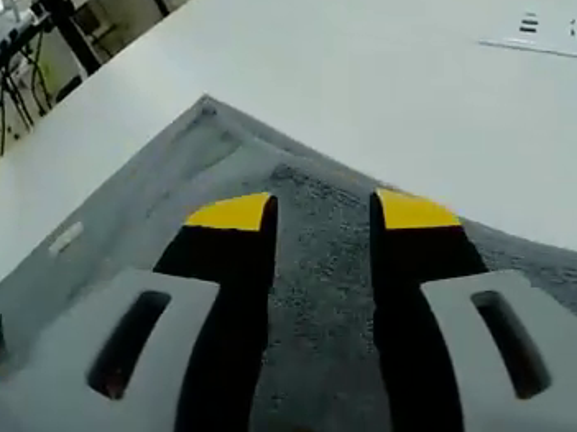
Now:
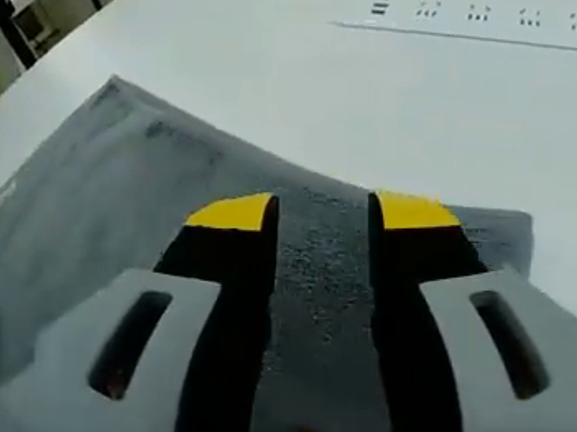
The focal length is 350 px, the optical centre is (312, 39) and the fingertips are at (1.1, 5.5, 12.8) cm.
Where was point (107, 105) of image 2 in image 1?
[204, 134]
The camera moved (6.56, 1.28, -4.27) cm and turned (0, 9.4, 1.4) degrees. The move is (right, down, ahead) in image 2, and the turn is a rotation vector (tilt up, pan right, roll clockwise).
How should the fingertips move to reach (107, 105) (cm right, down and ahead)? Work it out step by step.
Same point in image 1: (204, 134)
Lens distortion: too large to triangulate
Depth ≈ 27.8 cm
Right of the camera ≈ -19.0 cm
Down from the camera ≈ 6.2 cm
From the fingertips = (right, down, depth) - fingertips = (-19.0, 6.2, 27.8) - (1.1, 5.5, 12.8) = (-20.1, 0.7, 15.0) cm
If I closed now, would that point be between the fingertips? no
